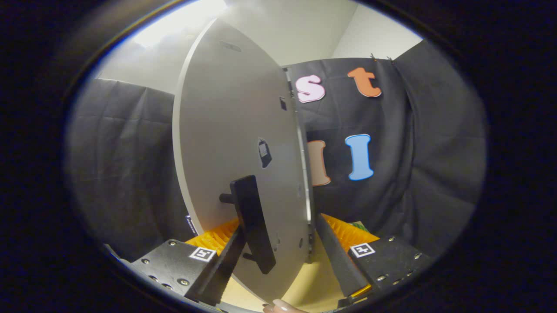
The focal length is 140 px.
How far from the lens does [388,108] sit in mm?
585

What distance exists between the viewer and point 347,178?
0.760 metres

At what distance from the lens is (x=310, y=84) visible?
0.736 metres

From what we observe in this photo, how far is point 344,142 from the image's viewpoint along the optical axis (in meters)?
0.733

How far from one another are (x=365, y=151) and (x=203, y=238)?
81.4 cm

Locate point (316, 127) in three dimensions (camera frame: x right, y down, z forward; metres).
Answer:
(0.194, -0.230, 0.780)

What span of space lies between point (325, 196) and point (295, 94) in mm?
681

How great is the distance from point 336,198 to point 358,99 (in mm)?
687

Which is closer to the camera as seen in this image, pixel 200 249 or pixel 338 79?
pixel 200 249

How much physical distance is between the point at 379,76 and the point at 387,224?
111.3 cm

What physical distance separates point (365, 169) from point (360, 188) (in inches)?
5.26

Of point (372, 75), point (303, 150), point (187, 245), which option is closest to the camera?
point (187, 245)

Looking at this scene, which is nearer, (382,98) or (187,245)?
(187,245)

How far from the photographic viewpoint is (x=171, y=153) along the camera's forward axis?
0.800m

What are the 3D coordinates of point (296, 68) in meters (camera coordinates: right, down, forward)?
(0.096, -0.722, 0.752)

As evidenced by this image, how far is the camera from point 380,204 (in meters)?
0.698

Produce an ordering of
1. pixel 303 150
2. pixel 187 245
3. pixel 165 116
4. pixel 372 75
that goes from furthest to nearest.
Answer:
pixel 165 116
pixel 372 75
pixel 303 150
pixel 187 245

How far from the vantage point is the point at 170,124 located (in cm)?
78.3

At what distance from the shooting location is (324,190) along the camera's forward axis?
0.823 meters

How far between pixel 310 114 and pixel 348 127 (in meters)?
0.238

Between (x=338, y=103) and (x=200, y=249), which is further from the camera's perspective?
(x=338, y=103)

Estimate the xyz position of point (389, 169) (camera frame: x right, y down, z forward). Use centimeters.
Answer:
(60.9, 4.9, 64.2)

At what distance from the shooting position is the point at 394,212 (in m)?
0.666
